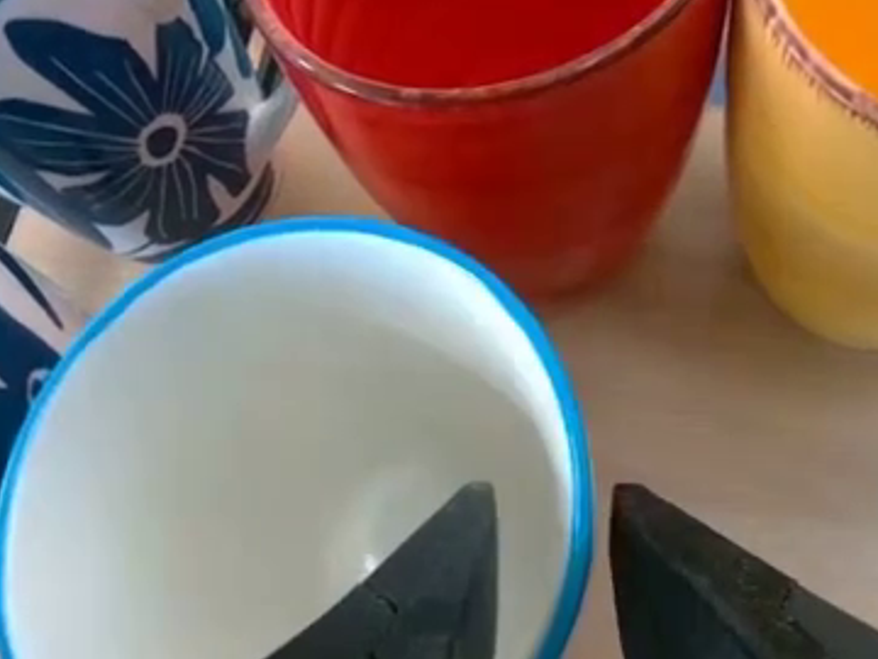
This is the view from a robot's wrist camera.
How far ahead of the fingertips, in the direction they point, is the red mug? Answer: ~11.8 centimeters
lateral offset of the red mug from the gripper fingers? Answer: 0.8 centimeters left
